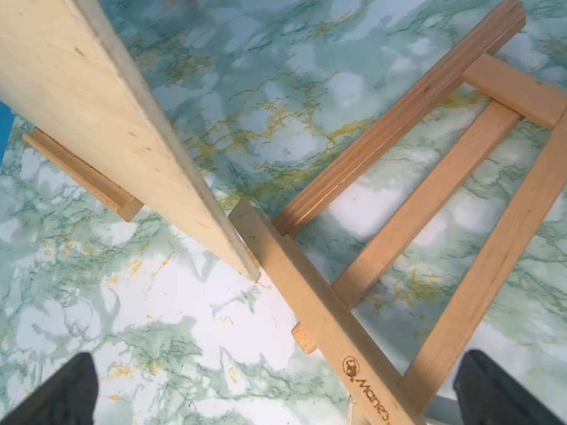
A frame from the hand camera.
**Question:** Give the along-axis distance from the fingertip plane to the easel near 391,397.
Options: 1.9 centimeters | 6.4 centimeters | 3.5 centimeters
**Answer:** 6.4 centimeters

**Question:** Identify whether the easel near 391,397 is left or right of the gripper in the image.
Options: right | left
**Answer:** right

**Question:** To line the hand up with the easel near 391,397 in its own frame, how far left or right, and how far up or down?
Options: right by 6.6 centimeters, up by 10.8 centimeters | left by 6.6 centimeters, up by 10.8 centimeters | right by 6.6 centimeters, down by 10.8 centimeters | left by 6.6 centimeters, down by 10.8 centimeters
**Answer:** right by 6.6 centimeters, down by 10.8 centimeters

